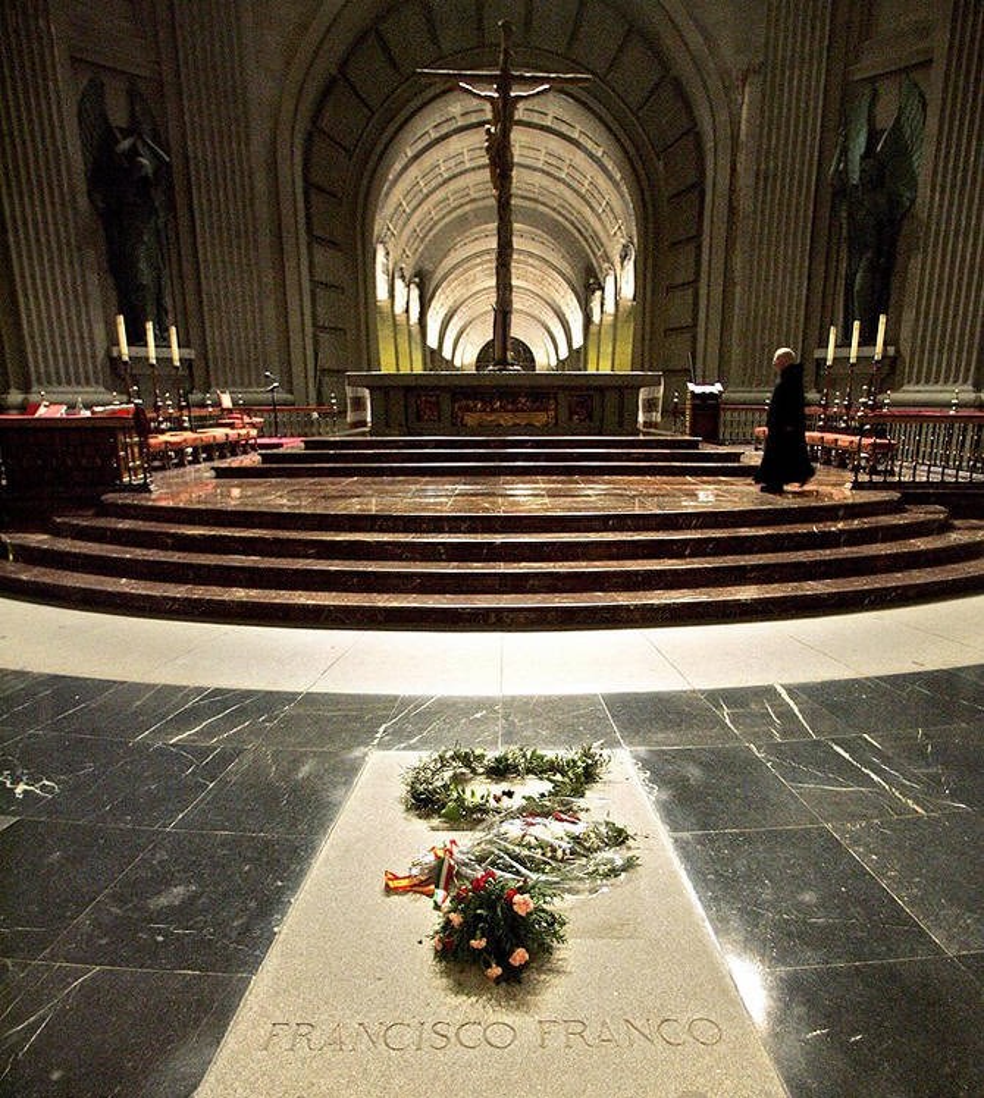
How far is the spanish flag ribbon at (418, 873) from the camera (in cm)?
185.5
